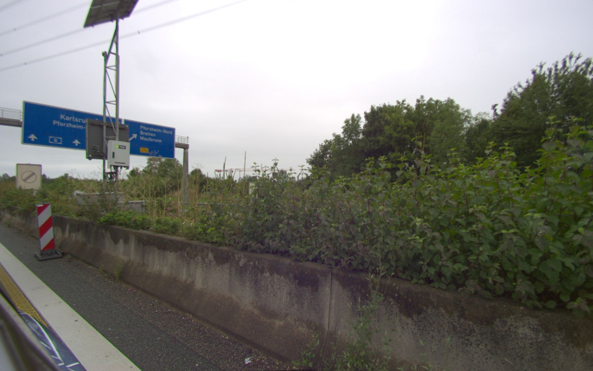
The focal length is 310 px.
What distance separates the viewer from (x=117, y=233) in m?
5.49

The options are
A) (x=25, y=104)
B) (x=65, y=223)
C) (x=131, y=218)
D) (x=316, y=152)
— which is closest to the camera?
(x=131, y=218)

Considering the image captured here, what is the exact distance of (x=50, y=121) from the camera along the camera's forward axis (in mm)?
32464

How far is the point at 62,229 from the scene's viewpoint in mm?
8358

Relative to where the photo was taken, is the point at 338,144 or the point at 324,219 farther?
the point at 338,144

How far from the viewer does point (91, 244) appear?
6352 mm

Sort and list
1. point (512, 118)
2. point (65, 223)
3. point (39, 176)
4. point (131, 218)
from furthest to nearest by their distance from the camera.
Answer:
1. point (512, 118)
2. point (39, 176)
3. point (65, 223)
4. point (131, 218)

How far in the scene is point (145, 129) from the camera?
131ft

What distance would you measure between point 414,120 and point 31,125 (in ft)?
130

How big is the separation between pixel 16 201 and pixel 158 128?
30.4m

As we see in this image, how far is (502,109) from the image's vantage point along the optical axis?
1134 inches

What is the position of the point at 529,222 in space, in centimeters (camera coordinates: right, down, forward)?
(141, 22, 182)

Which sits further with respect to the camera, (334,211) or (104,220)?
(104,220)

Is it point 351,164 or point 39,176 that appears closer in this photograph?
point 39,176

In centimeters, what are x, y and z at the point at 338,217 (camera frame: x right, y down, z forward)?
(55, 39, 368)

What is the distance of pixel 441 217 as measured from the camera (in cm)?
234

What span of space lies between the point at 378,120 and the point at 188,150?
26.9 metres

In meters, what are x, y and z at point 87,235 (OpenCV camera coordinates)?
(-4.37, 1.05, 6.60)

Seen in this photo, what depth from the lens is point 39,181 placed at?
65.8 ft

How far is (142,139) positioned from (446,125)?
35.1 m

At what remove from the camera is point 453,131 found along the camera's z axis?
2564cm

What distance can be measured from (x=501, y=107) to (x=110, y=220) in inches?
1308

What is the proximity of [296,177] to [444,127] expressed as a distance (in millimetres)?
26886
